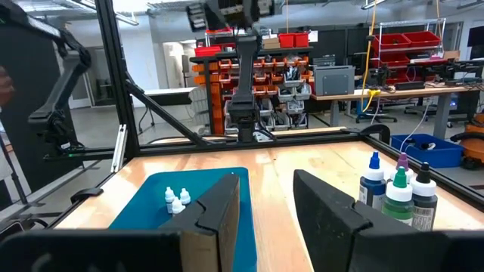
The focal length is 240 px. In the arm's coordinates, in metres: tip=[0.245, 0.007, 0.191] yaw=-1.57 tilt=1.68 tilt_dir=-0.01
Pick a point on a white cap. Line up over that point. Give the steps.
White cap: at (184, 195)
Where the gripper would land: below the picture
Offset right in the picture ≈ -0.135 m
Offset up in the picture ≈ 0.303 m
Picture right, in the arm's axes = (cos(yaw), sin(yaw)) = (cos(-1.57), sin(-1.57)) = (0.001, -1.000)
Picture up, in the arm's axes = (-sin(yaw), cos(yaw)) = (1.000, 0.001)
Move = offset right · picture right + offset up · picture up = -0.135 · (0.001, -1.000) + 0.303 · (1.000, 0.001) = (0.303, 0.135) m
Target = tip + move = (0.245, 0.007) + (0.303, 0.135) = (0.548, 0.142) m
Distance to move = √(0.303² + 0.135²) = 0.332 m
Already lined up (within 0.02 m)? 0.332 ≥ 0.02, so no
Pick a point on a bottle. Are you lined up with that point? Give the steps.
Bottle: at (397, 208)
Where the gripper would land: below the picture
Offset right in the picture ≈ 0.168 m
Offset up in the picture ≈ 0.163 m
Picture right, in the arm's axes = (cos(yaw), sin(yaw)) = (cos(-1.57), sin(-1.57)) = (0.001, -1.000)
Picture up, in the arm's axes = (-sin(yaw), cos(yaw)) = (1.000, 0.001)
Move = offset right · picture right + offset up · picture up = 0.168 · (0.001, -1.000) + 0.163 · (1.000, 0.001) = (0.163, -0.168) m
Target = tip + move = (0.245, 0.007) + (0.163, -0.168) = (0.408, -0.161) m
Distance to move = √(0.163² + (-0.168)²) = 0.234 m
Lined up (within 0.02 m)? 0.234 ≥ 0.02, so no
